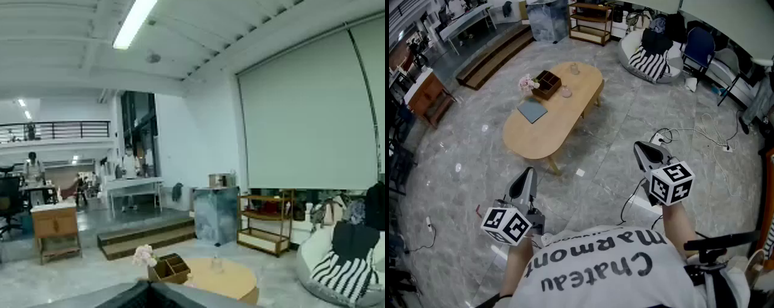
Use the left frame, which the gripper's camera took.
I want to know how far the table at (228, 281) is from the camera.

88 cm

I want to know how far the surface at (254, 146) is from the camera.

293 cm

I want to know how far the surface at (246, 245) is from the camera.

239 cm

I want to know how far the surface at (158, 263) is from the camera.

91 cm

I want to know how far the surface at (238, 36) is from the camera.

268 cm

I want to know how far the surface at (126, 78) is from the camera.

313 cm

